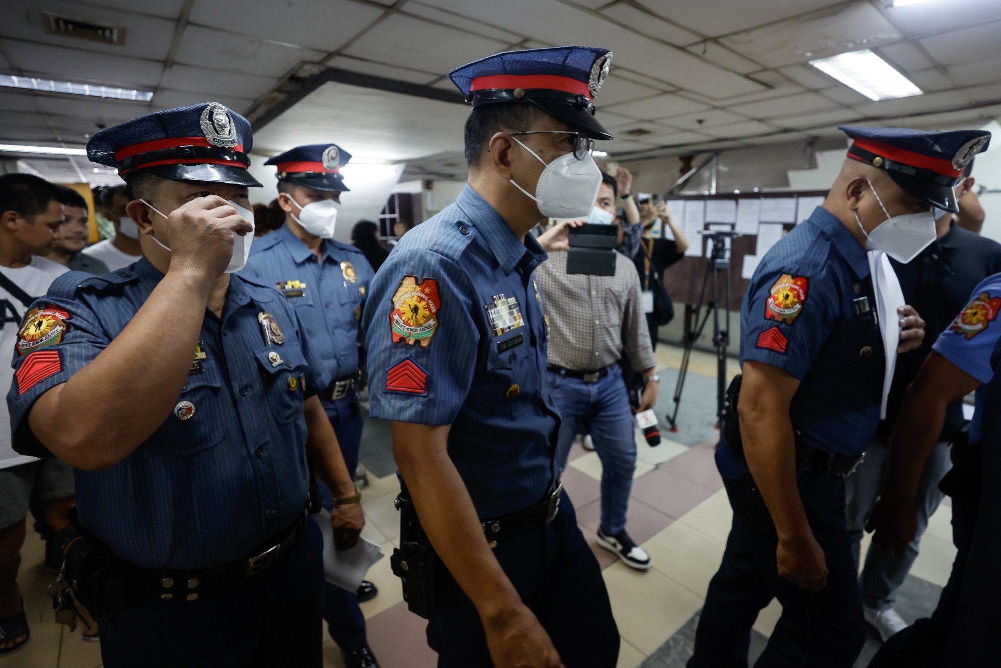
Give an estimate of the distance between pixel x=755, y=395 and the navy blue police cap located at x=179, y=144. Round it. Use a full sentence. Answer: The navy blue police cap located at x=179, y=144 lies at a distance from pixel x=755, y=395 of about 43 inches.
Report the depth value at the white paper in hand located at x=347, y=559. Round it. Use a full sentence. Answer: Relative to the camera, the white paper in hand located at x=347, y=559 sits at a depth of 45 inches.
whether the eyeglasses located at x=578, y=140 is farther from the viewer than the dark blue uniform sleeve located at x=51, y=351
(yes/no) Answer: Yes
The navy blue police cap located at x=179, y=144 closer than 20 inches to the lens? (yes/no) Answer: No
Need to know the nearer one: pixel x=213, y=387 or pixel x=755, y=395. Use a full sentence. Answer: Looking at pixel x=213, y=387 and pixel x=755, y=395, what sits nearer the lens is pixel x=213, y=387.
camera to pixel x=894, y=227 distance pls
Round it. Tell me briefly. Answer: The depth of pixel x=894, y=227 is 45 inches.
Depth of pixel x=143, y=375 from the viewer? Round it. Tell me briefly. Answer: Looking through the camera, pixel x=143, y=375 is about 28 inches away.
